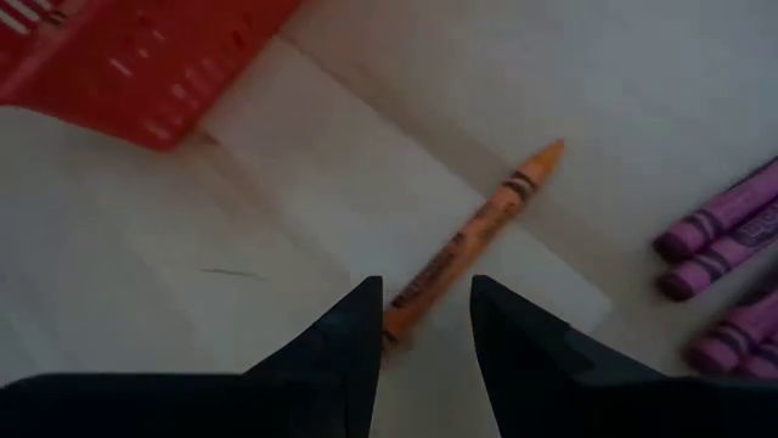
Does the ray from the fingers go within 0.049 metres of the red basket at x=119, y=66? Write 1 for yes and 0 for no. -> 0
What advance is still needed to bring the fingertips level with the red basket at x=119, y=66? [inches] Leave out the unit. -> 0.7
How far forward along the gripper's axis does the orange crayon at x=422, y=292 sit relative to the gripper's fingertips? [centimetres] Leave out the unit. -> 0.6
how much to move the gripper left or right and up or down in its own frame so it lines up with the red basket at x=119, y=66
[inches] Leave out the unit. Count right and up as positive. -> (-3.4, 2.3)
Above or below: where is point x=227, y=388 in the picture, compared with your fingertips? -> below
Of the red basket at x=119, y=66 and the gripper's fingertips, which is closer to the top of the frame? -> the red basket at x=119, y=66
